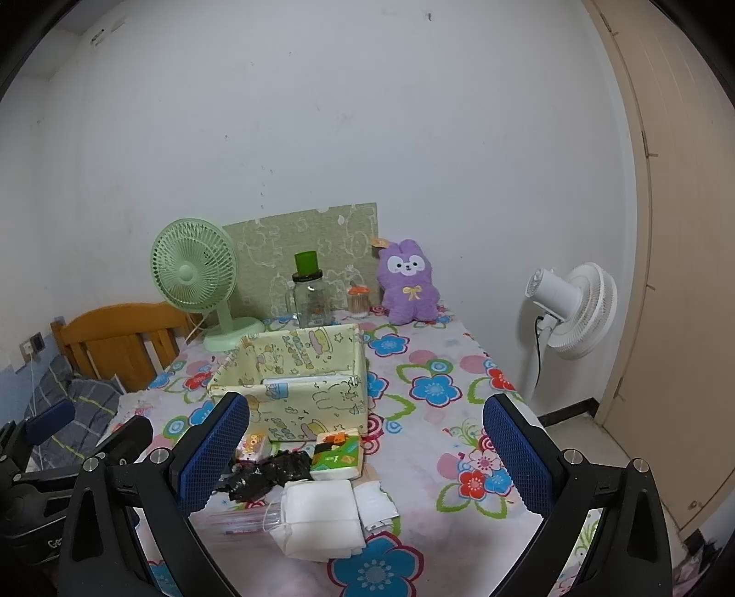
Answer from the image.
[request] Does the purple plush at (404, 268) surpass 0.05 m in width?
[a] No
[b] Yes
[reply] [b] Yes
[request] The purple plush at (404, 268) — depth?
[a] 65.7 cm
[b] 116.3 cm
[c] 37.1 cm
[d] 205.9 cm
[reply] [a] 65.7 cm
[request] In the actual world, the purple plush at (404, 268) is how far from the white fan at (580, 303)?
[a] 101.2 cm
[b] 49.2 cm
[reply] [b] 49.2 cm
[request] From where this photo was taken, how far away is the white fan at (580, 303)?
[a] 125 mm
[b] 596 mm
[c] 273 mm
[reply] [b] 596 mm
